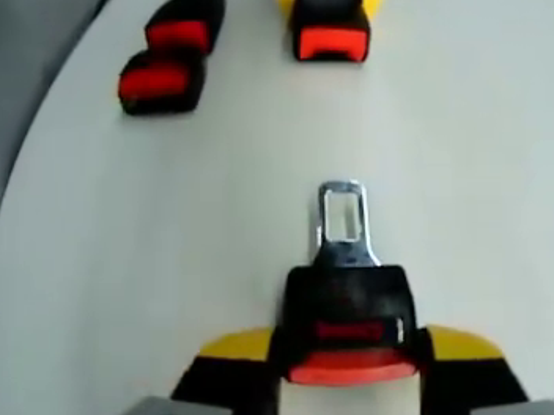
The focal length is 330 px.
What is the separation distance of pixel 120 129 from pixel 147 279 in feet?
0.321

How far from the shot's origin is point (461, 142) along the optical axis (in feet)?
0.564

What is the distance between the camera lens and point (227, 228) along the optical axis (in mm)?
156

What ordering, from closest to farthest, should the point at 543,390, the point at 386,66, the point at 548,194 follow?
the point at 543,390 < the point at 548,194 < the point at 386,66

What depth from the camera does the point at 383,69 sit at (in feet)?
0.662

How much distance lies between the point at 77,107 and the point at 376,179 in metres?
0.208

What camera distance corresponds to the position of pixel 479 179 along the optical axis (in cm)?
16.0

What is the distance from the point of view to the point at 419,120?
18.0 centimetres

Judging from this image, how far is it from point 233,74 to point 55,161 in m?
0.132

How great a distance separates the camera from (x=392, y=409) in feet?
0.373

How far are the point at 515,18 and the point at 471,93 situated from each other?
18.6cm

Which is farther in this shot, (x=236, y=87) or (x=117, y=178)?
(x=236, y=87)

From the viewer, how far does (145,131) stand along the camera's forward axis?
18.6cm

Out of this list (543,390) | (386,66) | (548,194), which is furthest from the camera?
(386,66)

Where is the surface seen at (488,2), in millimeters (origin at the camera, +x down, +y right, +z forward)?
(-229, 226, 261)

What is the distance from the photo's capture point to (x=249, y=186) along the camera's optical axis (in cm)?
16.5

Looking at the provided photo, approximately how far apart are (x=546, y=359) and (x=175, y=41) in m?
0.286

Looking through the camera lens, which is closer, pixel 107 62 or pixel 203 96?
pixel 203 96

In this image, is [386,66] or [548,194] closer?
[548,194]

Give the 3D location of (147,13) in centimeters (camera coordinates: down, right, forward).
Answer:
(-17.4, -13.0, 25.6)

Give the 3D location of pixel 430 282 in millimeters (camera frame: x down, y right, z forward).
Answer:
(35, 69, 138)

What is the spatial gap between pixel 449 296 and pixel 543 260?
64 millimetres

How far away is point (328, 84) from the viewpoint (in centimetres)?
19.6
